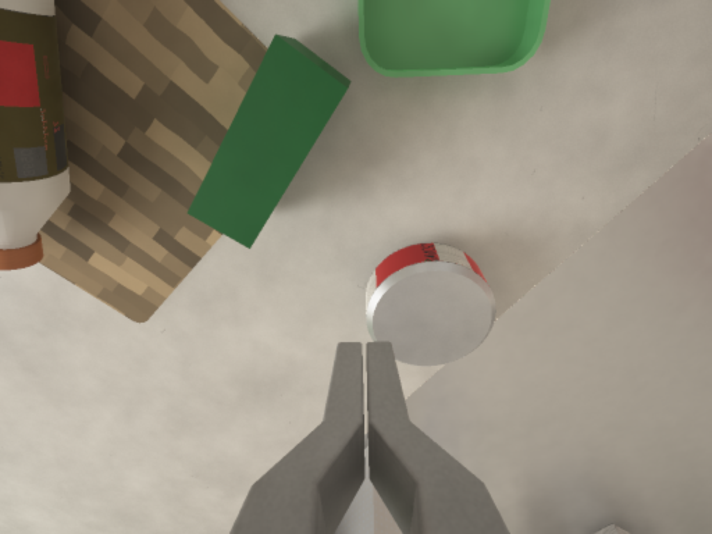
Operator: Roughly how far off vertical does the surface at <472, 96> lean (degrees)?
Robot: 90
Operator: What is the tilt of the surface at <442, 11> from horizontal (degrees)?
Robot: 0
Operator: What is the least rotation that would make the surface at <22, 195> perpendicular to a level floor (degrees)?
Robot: 34
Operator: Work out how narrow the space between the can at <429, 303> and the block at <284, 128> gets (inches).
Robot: 3.1
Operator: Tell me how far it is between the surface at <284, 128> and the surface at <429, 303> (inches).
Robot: 5.3
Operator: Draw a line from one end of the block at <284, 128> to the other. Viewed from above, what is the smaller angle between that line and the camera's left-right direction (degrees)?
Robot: 56
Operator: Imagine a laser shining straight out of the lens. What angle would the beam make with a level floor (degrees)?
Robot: 61
